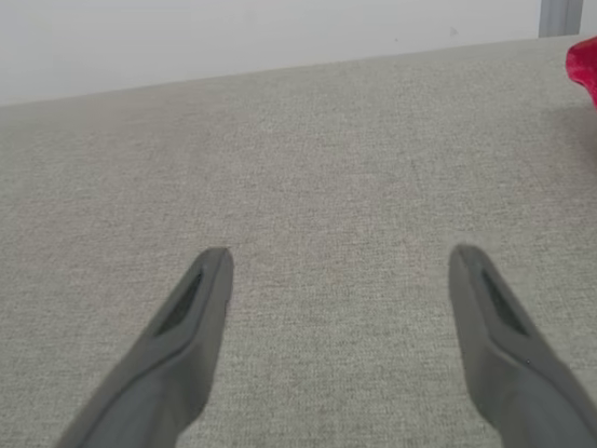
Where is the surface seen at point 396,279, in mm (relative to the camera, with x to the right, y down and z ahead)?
(41, 23, 225)

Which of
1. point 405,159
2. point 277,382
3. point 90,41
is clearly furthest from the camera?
point 90,41

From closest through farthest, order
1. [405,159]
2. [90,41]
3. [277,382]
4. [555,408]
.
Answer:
[555,408] → [277,382] → [405,159] → [90,41]

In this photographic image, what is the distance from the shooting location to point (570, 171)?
262 millimetres

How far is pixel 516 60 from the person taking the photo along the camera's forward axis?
1.238 feet

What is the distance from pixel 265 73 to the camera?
0.422 meters

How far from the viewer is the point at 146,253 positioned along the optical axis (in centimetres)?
25.9

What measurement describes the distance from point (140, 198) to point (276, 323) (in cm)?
12.1

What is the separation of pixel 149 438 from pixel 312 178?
0.217 meters

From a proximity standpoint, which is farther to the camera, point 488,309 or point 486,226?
point 486,226

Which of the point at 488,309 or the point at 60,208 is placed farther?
the point at 60,208

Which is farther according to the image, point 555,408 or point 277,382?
point 277,382

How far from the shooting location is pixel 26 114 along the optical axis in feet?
1.402

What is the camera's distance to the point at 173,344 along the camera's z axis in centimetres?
8.5

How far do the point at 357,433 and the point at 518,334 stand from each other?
116 millimetres

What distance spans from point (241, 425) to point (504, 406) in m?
0.132

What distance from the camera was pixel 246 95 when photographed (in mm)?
384

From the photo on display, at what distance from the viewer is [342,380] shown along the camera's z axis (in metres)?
0.197

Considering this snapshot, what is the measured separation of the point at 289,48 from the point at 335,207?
0.401 m

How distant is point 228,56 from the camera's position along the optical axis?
0.618 metres

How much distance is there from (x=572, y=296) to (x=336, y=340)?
9.4 centimetres

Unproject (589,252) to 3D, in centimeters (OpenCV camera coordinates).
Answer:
(12.4, 1.2, 22.1)

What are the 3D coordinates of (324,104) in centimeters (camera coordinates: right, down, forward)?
(1.7, -8.1, 35.0)
